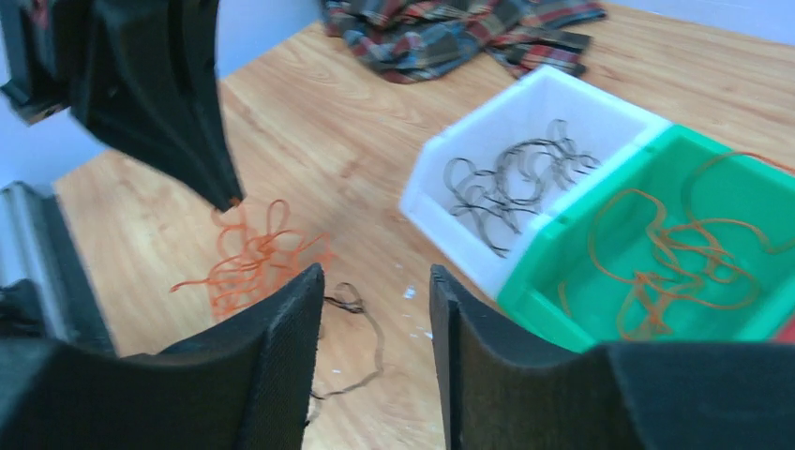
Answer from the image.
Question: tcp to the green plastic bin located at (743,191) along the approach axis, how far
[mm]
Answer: ~110mm

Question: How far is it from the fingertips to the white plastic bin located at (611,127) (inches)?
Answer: ~10.8in

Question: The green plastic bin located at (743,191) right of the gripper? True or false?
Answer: True

